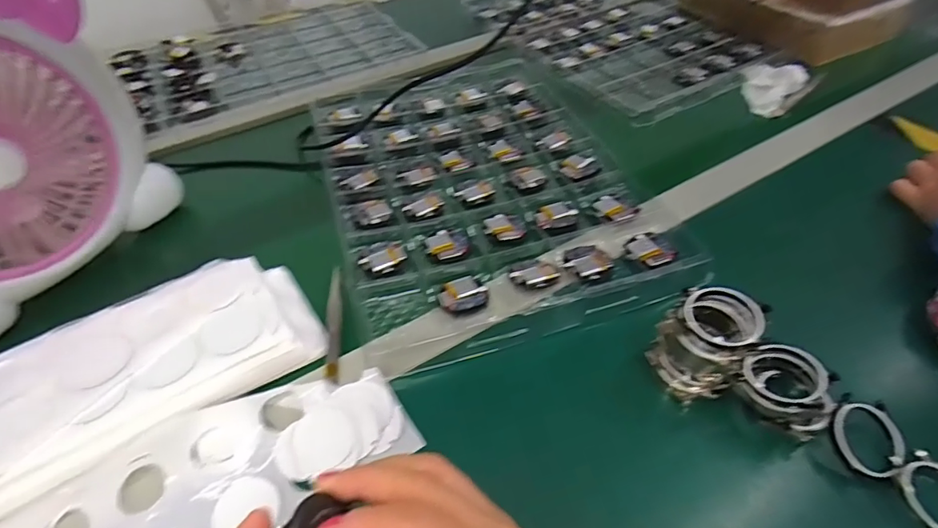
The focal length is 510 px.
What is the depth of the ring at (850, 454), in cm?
32.9
